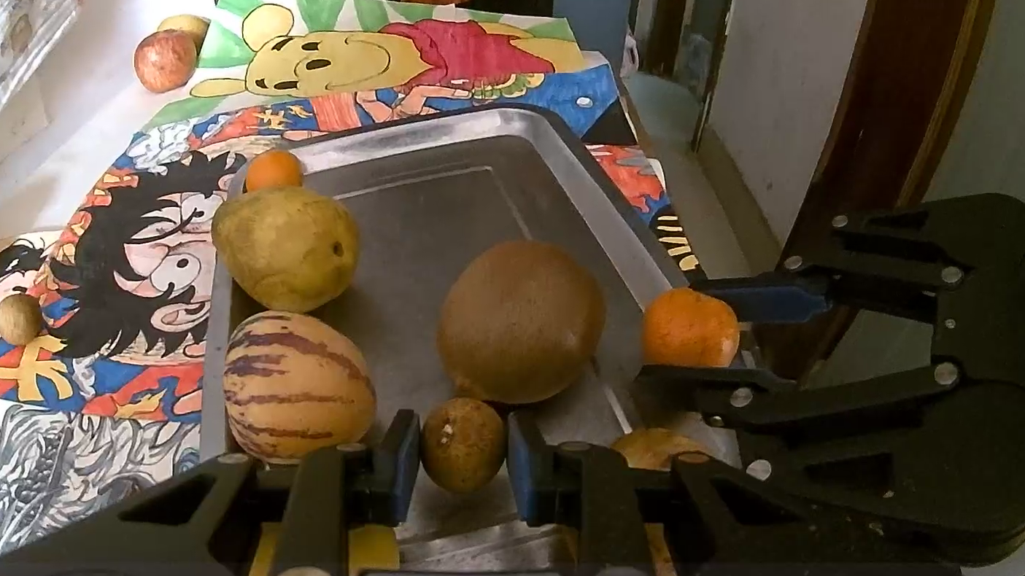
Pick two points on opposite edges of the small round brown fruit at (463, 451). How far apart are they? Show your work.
Physical size ≈ 2.7 cm
Opposite edges: (463, 397), (463, 494)
Size in pixels = 494 - 397 = 97 px
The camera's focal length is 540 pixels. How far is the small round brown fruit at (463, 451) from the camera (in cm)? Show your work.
Depth = focal length · physical size / size in pixels = 540 · 2.7 / 97 = 15.0 cm
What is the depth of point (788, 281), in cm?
16.6
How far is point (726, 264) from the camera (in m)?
1.247
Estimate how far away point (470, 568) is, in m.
0.155
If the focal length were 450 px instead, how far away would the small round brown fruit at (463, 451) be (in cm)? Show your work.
Depth = focal length · physical size / size in pixels = 450 · 2.7 / 97 = 12.5 cm
